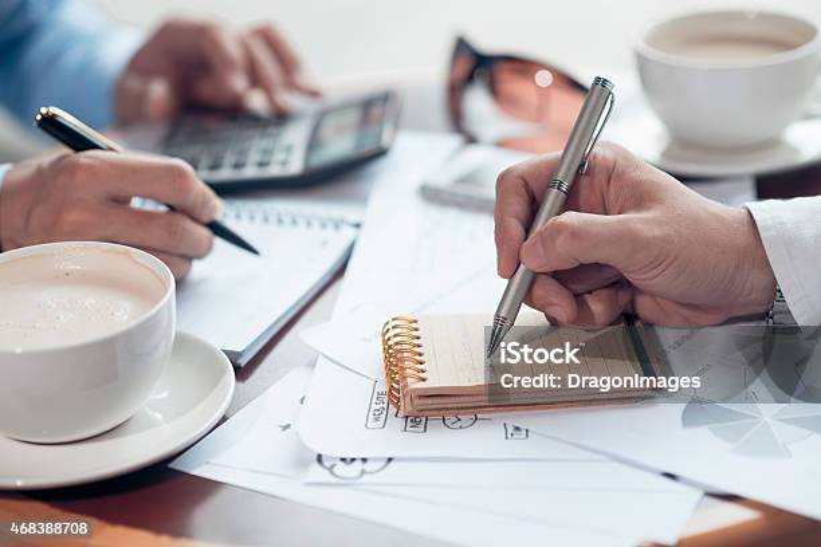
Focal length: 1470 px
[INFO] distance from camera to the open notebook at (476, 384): 625 millimeters
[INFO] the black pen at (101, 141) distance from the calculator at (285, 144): 179 millimeters
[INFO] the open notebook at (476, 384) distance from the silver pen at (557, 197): 101 millimeters
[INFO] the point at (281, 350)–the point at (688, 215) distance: 199 millimeters
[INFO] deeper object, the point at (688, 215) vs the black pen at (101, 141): the black pen at (101, 141)
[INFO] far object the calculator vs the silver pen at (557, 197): the calculator
